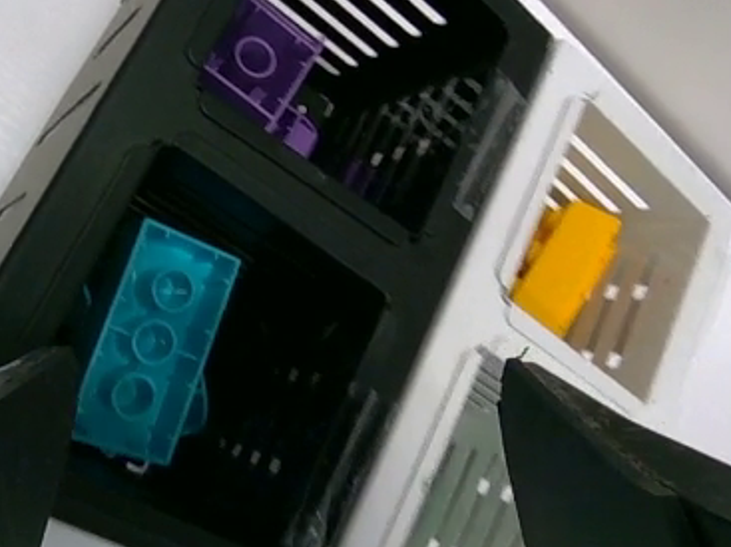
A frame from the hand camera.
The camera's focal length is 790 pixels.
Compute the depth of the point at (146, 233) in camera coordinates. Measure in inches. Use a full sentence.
Seen from the camera, the point at (146, 233) lies at a depth of 8.5in.
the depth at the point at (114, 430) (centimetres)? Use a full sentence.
Measured from the camera, the point at (114, 430) is 20.9cm away.
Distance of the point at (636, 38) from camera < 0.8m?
yes
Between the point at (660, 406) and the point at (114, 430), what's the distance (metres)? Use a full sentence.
The distance from the point at (660, 406) to the point at (114, 430) is 0.180m.
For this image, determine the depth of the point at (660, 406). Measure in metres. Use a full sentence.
The z-distance from the camera to the point at (660, 406) is 0.272m.
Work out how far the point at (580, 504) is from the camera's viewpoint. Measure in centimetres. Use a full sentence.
The point at (580, 504) is at a depth of 10.4cm.
